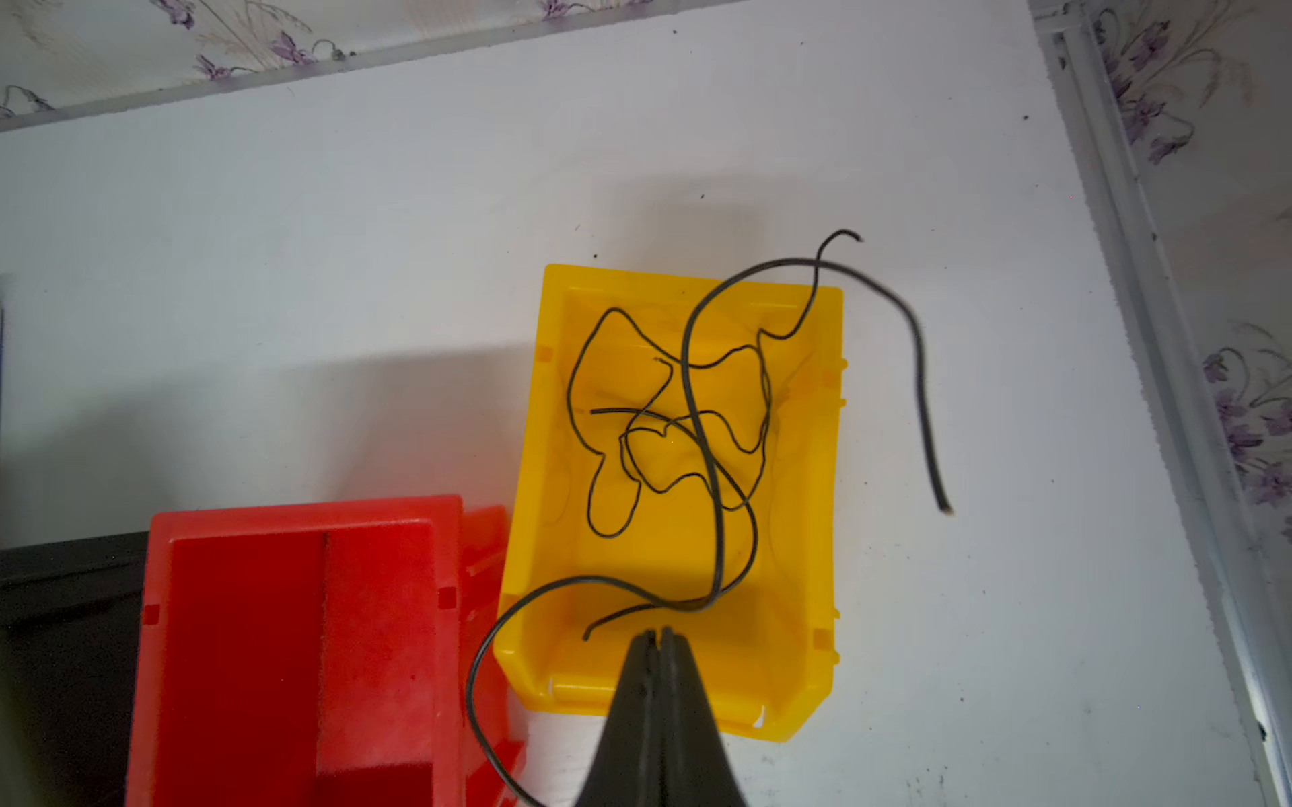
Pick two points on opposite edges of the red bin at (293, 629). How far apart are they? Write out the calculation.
Physical span ≈ 12.0 cm
Edges: (139, 651), (465, 651)
Span in the image = 465 - 139 = 326 px
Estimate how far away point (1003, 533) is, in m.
0.241
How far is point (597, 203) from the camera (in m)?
0.270
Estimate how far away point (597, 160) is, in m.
0.273
